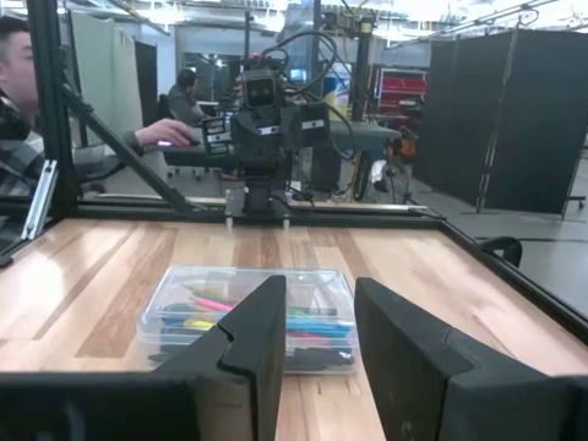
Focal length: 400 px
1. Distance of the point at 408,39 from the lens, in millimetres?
4328 mm.
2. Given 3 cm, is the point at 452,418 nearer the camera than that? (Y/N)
N.
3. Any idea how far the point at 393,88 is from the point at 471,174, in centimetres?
139.8 cm.
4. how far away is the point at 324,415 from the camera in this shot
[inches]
12.7 in.
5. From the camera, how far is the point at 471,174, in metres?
4.101 m.
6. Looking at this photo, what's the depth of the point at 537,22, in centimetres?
396.1 cm.
